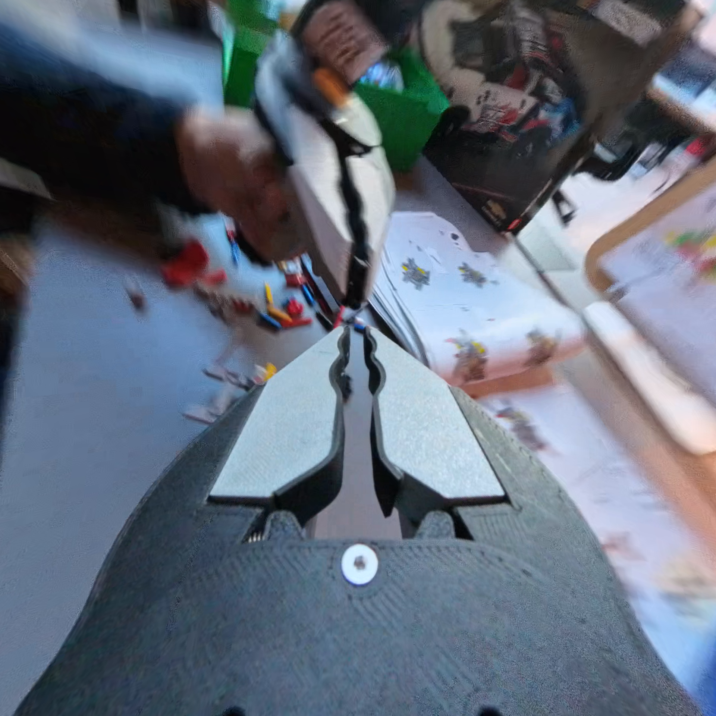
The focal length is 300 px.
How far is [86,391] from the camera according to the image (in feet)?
0.68

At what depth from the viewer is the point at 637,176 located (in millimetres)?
3184

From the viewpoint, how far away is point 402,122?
0.42m

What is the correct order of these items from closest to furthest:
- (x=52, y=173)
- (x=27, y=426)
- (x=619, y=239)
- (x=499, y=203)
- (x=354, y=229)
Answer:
(x=354, y=229)
(x=27, y=426)
(x=52, y=173)
(x=619, y=239)
(x=499, y=203)

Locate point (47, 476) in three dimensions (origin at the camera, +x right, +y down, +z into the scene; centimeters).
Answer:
(-18.4, 7.1, 17.8)

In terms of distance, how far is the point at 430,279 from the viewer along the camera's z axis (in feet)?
1.20

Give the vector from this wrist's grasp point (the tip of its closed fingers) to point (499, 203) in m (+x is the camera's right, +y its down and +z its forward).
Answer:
(0.224, -0.231, 0.324)

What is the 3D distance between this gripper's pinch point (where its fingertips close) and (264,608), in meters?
0.12

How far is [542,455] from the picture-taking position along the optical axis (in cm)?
27.9

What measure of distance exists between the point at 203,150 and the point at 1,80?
0.16m

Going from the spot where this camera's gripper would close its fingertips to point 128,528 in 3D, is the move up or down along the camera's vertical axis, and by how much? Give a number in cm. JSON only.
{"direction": "down", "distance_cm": 4.7}

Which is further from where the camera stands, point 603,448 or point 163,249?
point 603,448

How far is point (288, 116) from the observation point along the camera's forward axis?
0.15 meters

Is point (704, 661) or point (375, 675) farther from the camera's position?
point (704, 661)

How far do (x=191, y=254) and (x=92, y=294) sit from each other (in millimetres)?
83

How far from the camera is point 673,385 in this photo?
0.40 m

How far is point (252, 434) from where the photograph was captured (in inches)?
3.11

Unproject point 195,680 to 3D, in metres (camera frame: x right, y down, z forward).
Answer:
(-0.021, 0.041, 0.038)

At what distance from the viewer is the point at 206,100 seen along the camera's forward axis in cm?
43.0

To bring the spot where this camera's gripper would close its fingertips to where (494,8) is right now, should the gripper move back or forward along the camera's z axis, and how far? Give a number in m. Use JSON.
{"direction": "forward", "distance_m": 0.250}

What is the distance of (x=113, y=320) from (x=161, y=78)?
1.370 feet

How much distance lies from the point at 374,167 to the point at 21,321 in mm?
272

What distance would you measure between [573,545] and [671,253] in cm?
43.7

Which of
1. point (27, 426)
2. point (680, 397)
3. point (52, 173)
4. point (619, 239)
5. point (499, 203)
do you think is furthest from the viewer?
point (499, 203)

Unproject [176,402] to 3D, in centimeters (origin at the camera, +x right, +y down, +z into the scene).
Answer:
(-13.2, 3.3, 21.9)

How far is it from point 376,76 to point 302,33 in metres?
0.37

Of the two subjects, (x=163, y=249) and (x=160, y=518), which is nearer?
(x=160, y=518)
